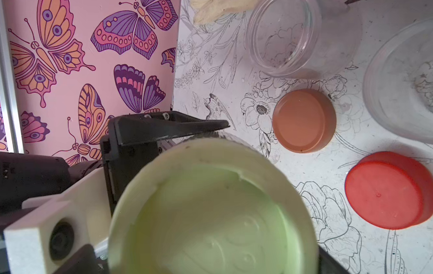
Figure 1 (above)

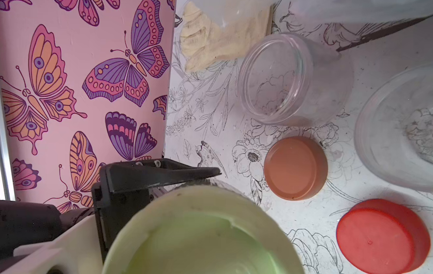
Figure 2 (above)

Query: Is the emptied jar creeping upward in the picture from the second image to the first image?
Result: yes
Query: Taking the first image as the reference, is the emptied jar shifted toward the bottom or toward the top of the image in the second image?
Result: toward the bottom
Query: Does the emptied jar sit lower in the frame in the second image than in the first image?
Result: yes
